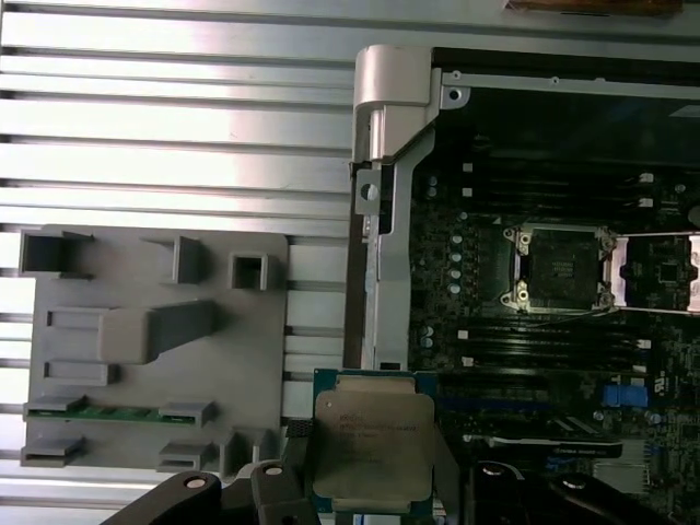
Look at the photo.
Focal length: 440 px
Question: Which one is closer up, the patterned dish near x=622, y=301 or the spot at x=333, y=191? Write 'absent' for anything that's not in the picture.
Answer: absent

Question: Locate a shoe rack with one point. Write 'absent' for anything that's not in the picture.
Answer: absent

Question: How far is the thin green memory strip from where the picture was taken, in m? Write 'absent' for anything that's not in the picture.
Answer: around 0.360 m

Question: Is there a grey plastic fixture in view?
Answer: yes

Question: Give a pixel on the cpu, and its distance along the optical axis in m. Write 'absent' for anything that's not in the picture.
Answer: x=372, y=443, 0.152 m

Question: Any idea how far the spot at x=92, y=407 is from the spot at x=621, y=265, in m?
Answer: around 0.458 m

